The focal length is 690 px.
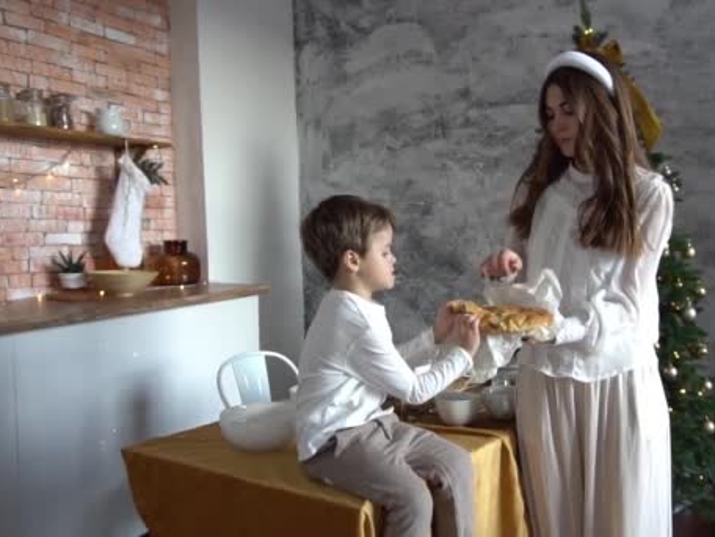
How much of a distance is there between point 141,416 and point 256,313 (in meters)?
0.81

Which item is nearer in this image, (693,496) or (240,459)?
(240,459)

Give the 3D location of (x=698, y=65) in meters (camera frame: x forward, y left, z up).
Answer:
(3.04, -1.55, 0.92)

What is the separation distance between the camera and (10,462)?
7.55 ft

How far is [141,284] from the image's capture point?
2.99 metres

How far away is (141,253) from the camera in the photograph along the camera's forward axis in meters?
3.34

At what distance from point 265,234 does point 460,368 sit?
8.78 ft

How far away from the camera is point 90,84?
3256mm

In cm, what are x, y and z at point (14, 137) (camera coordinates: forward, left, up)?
(296, 143, 55)

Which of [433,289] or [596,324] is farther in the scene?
[433,289]

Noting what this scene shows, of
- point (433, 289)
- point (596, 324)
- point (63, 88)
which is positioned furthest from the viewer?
point (433, 289)

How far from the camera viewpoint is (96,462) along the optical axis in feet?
8.51

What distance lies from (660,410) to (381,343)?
0.69 m

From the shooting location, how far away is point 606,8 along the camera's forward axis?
3.24m

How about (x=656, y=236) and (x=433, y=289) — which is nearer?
(x=656, y=236)

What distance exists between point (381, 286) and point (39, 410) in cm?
144

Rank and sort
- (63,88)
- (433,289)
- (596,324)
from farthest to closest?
(433,289) → (63,88) → (596,324)

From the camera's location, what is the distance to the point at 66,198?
3168 mm

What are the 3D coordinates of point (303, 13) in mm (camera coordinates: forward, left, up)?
(4205, 327, 1550)

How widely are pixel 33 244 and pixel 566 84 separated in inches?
94.9

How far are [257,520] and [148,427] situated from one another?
4.77ft

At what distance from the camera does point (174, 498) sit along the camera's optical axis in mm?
1601

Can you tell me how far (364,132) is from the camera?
4043mm
